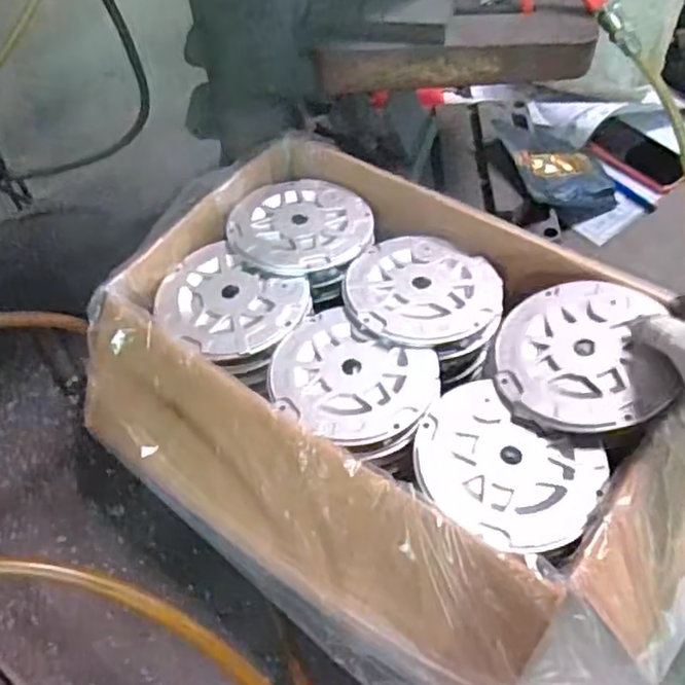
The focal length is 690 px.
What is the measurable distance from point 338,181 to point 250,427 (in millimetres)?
290

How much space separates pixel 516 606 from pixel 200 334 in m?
0.33

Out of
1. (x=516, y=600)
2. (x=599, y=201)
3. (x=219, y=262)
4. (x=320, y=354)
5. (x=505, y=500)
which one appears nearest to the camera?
(x=516, y=600)

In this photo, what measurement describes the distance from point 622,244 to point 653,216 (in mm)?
53

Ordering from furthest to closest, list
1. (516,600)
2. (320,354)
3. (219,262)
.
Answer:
(219,262)
(320,354)
(516,600)

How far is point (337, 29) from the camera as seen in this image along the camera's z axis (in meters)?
0.63

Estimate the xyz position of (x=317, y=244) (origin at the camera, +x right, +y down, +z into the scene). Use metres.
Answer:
(-0.023, -0.090, 0.637)

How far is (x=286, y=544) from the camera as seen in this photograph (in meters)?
0.53

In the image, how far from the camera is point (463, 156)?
0.85 m

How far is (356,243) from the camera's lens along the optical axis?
0.64m

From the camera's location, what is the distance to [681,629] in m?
0.48

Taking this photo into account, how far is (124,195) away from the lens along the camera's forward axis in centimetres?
100.7

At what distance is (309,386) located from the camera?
1.859ft

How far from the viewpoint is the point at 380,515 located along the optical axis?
48.2 cm

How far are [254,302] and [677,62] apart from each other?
3.988 feet

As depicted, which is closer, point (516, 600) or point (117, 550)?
point (516, 600)

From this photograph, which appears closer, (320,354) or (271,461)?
(271,461)

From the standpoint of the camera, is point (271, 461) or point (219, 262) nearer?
point (271, 461)

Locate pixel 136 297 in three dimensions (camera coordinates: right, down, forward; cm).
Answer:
(-18.5, -4.0, 62.1)

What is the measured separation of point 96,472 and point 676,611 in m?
0.56

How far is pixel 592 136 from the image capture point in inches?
38.12

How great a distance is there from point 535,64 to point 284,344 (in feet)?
1.12

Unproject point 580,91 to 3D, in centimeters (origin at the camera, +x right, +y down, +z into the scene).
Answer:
(36.3, -38.4, 105.8)
